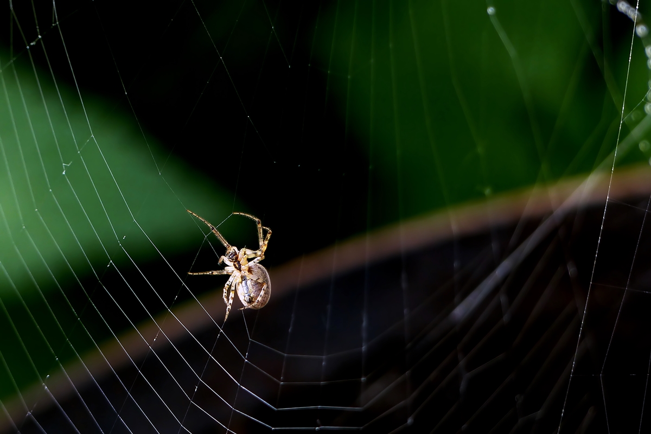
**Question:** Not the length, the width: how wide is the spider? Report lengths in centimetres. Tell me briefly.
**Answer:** The spider measures 1.0 centimeters across.

